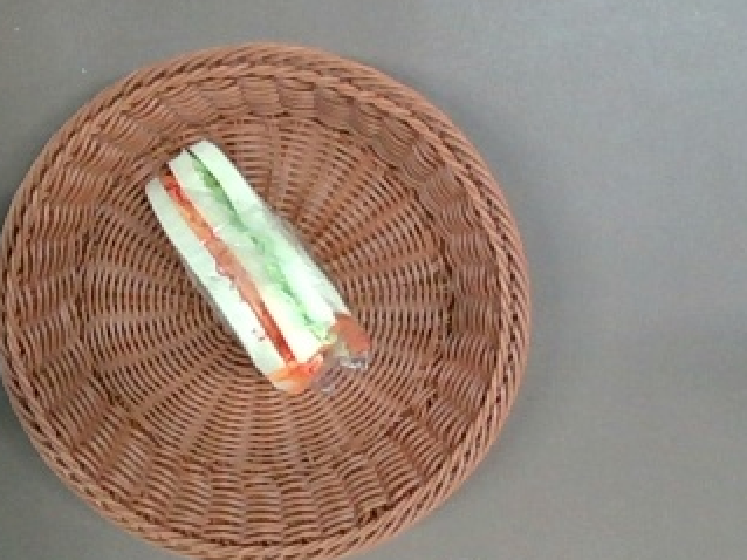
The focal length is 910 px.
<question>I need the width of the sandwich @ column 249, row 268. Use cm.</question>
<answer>5 cm</answer>
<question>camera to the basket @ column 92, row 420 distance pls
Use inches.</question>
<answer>21 in</answer>
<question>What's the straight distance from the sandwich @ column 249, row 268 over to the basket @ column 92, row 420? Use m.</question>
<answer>0.16 m</answer>
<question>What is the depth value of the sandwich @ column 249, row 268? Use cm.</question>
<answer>44 cm</answer>
